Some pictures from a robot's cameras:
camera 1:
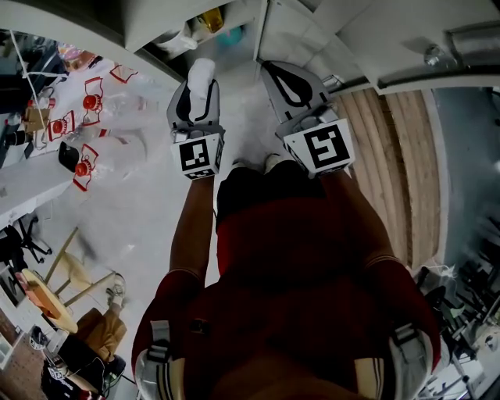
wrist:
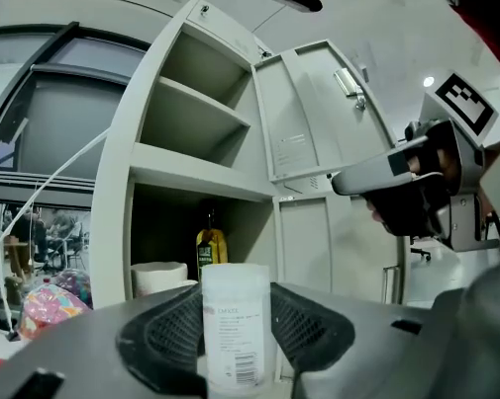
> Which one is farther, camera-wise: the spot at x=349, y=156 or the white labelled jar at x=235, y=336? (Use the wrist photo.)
The spot at x=349, y=156
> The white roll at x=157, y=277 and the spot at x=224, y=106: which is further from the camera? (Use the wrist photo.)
The spot at x=224, y=106
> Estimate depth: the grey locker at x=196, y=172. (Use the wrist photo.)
17.9 cm
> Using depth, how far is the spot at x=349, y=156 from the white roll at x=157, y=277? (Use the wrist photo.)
37.3 cm
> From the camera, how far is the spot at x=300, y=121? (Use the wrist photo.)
31.1 cm
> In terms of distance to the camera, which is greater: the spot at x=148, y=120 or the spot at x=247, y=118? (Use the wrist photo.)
The spot at x=247, y=118
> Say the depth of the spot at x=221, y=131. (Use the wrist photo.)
41.1 cm
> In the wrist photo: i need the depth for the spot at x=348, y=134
26.6 cm
